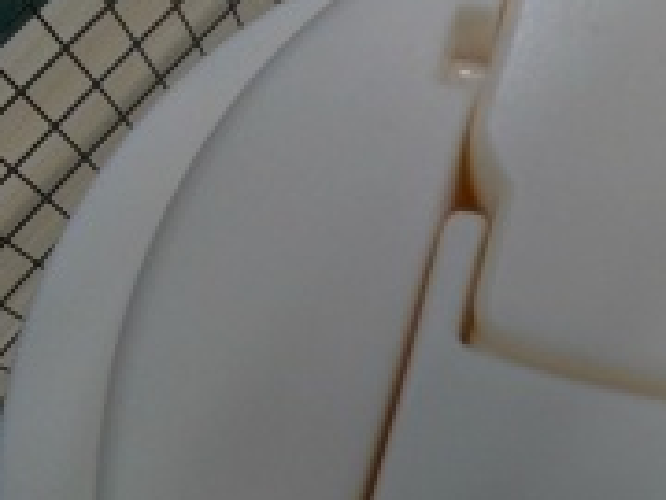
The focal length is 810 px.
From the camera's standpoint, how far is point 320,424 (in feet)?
0.201

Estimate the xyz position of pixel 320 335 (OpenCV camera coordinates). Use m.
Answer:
(-0.001, 0.007, 0.065)

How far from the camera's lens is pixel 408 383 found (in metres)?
0.060

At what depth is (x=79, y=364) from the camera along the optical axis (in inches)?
2.85

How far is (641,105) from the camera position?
68mm

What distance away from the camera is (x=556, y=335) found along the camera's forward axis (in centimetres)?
5.9

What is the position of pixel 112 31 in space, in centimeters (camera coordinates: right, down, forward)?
(-7.9, -8.0, 32.2)

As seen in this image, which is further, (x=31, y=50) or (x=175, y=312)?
(x=31, y=50)

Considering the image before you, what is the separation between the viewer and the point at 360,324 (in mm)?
64

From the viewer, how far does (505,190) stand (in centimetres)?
6.6

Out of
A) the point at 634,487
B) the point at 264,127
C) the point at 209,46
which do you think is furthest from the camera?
the point at 209,46

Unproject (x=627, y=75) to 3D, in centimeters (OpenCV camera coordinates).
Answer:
(2.6, -1.6, 6.9)

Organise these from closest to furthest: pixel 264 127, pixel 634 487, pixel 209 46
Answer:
1. pixel 634 487
2. pixel 264 127
3. pixel 209 46

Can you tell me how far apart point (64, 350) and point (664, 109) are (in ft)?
0.183

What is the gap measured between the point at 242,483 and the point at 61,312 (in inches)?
1.00

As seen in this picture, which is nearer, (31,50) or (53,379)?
(53,379)

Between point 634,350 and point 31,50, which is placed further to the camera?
point 31,50

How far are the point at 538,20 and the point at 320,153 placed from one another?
0.078ft

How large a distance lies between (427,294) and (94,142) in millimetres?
259

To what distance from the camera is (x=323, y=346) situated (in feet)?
0.210

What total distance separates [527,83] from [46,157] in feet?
0.855

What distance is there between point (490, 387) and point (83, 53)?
0.292 m

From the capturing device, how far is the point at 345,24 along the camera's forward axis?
79mm
